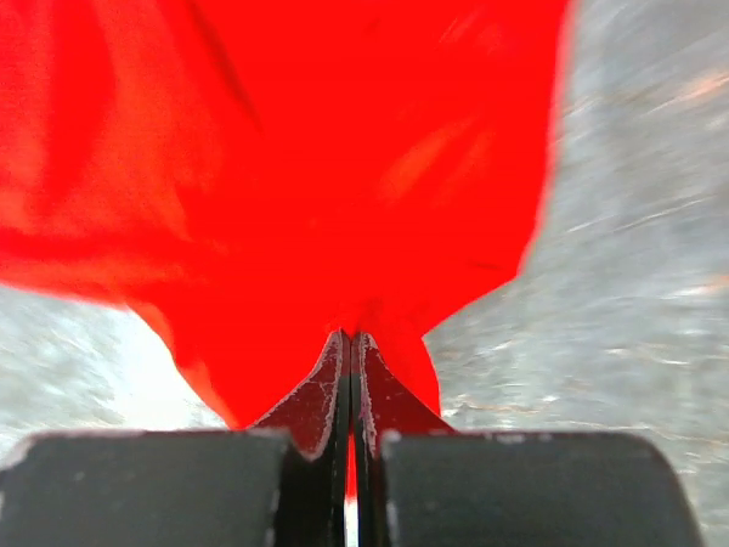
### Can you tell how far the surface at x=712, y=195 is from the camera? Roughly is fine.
10 inches

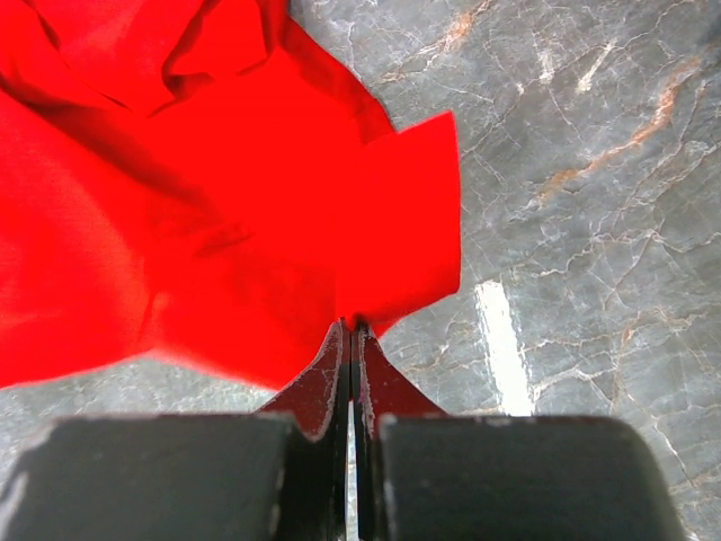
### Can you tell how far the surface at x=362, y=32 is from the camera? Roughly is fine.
10 inches

